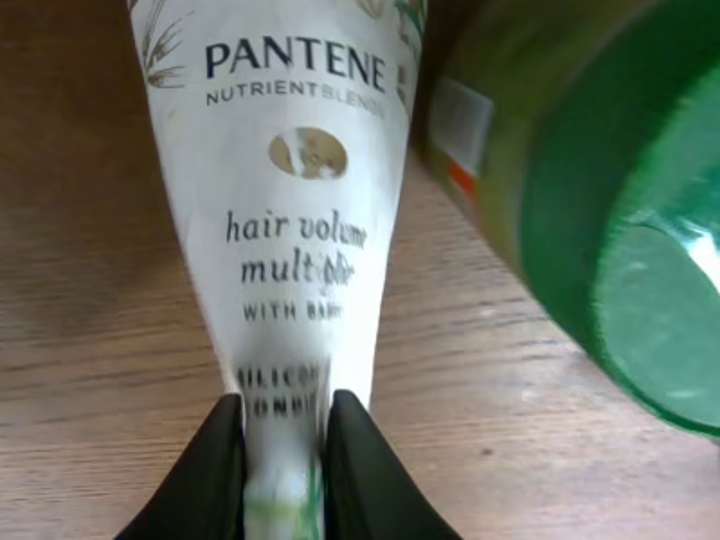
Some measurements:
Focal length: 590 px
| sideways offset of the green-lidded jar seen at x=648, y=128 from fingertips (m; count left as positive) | -0.043 |
